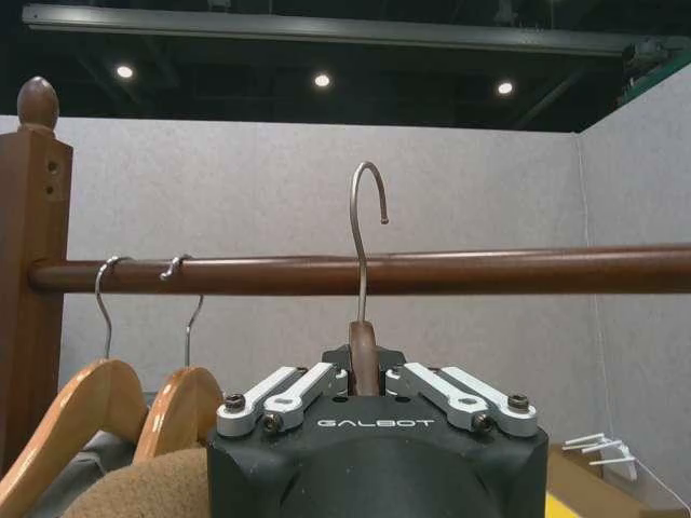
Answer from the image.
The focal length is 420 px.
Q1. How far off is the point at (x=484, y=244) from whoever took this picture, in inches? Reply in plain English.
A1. The distance from the camera to the point at (x=484, y=244) is 77.2in.

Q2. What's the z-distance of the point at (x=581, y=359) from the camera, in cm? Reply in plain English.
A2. Measured from the camera, the point at (x=581, y=359) is 155.4cm away.

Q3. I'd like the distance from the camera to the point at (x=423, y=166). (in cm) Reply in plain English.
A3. The estimated depth of the point at (x=423, y=166) from the camera is 196.7cm.

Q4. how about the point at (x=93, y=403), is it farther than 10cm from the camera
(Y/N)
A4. Y

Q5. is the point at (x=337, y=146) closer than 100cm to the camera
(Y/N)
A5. N

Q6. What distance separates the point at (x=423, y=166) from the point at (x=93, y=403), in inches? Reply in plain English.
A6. The straight-line distance between the point at (x=423, y=166) and the point at (x=93, y=403) is 73.2in.

